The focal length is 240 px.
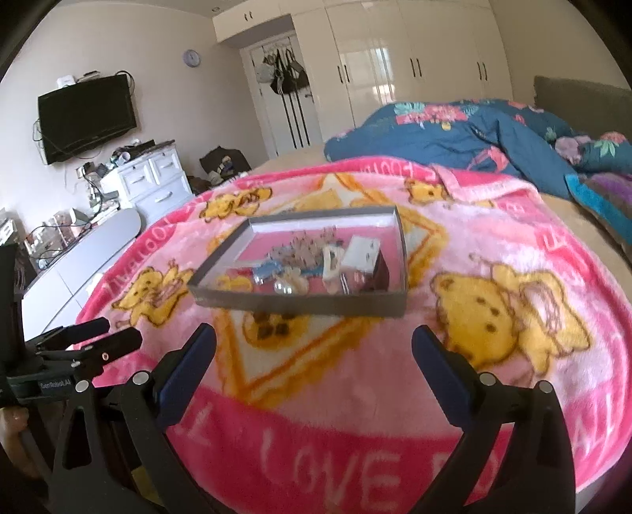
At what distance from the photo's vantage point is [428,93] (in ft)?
6.425

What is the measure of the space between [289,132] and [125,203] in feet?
8.902

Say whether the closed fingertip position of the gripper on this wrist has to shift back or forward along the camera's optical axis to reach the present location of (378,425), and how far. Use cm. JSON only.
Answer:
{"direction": "forward", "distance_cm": 3.0}

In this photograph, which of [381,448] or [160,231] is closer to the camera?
[381,448]

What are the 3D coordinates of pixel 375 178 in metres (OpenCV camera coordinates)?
(0.161, -0.214, 0.597)

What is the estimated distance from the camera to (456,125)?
508 millimetres

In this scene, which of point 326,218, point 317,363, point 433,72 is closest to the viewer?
point 317,363

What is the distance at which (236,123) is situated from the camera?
2.643m

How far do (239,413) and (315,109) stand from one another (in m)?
3.513

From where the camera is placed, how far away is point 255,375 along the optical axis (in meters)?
0.227

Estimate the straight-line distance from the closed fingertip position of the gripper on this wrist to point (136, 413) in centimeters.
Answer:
9.9

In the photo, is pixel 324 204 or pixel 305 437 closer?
pixel 305 437

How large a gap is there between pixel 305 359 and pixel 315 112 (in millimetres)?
3444

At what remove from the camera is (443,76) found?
176.6 cm

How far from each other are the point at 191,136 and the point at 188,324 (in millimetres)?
2336

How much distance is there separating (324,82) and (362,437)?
2.941 m

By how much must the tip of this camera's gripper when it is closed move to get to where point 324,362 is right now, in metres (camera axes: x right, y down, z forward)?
(0.009, 0.066, 0.099)

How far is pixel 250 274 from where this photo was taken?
0.365 m

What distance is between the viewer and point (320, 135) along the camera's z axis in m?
3.121

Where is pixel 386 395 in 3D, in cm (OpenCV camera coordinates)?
(6.4, 11.8, 18.2)

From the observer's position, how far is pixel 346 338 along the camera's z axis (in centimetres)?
24.9

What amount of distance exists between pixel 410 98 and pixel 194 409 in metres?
2.918

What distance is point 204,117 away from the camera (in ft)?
6.813

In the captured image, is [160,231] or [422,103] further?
[422,103]

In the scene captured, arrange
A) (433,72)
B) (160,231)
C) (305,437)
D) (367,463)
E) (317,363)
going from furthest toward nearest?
1. (433,72)
2. (160,231)
3. (317,363)
4. (305,437)
5. (367,463)

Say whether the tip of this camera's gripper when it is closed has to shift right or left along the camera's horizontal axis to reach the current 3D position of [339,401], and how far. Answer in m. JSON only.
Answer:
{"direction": "right", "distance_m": 0.021}

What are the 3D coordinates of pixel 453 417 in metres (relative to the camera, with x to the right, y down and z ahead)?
(0.048, 0.054, 0.060)
